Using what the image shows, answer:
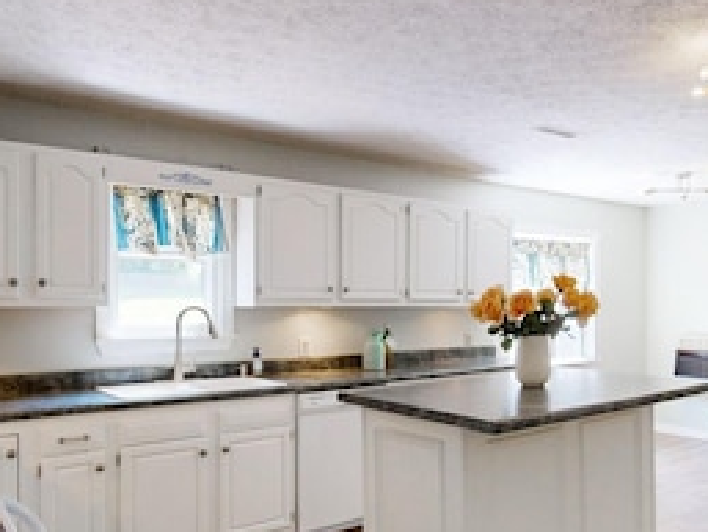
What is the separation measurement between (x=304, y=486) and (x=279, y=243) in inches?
54.7

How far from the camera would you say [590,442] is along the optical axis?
2.48 metres

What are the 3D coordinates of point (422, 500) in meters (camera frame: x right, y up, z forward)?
(0.26, -0.83, 2.35)

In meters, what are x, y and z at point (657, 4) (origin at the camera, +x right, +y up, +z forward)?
(1.05, 0.89, 2.23)

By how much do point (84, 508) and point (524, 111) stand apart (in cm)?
281

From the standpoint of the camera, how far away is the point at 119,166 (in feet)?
12.4

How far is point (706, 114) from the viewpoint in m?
3.40

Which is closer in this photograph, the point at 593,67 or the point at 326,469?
the point at 593,67

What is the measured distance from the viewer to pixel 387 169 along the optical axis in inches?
195

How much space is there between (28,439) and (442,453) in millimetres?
1864

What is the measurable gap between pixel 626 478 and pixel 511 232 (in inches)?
112

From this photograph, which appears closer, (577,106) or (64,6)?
(64,6)

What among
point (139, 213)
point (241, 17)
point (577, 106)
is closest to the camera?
point (241, 17)

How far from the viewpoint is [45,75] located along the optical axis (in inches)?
134

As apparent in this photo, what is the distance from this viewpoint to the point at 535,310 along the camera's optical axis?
8.98ft

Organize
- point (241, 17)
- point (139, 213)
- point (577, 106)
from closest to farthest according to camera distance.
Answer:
point (241, 17), point (577, 106), point (139, 213)

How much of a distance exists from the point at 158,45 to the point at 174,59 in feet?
0.47

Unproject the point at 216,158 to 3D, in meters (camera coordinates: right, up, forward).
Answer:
(-0.75, 0.62, 4.30)

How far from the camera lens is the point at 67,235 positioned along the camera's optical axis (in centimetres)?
360

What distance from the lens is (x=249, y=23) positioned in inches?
105

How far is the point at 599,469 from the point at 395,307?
2.48 meters

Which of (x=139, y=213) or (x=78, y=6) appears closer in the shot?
(x=78, y=6)

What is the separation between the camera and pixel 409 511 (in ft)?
7.94
